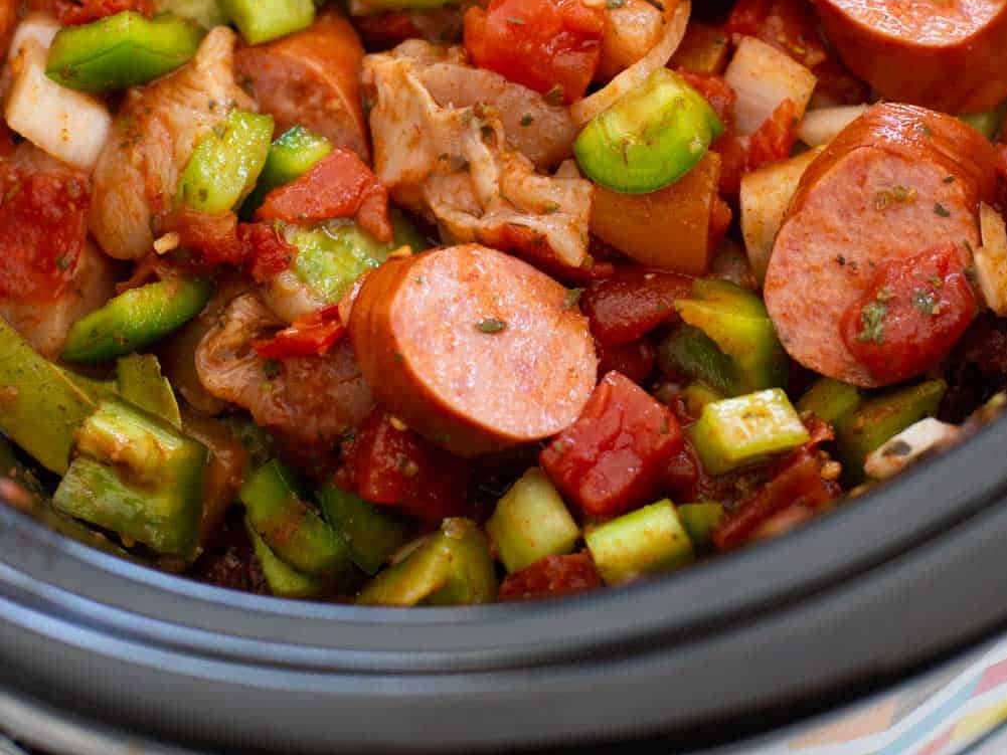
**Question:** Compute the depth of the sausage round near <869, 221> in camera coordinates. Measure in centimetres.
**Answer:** 27.3 cm, roughly.

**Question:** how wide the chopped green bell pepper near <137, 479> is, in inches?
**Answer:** Around 0.6 in across.

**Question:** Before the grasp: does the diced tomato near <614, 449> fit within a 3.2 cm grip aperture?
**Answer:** Yes

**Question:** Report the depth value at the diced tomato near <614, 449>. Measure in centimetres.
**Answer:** Estimated at 26.7 cm.

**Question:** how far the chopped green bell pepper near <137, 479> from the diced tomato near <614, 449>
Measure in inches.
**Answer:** ~2.4 in

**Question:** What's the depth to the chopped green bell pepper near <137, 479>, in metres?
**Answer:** I'd estimate 0.269 m.

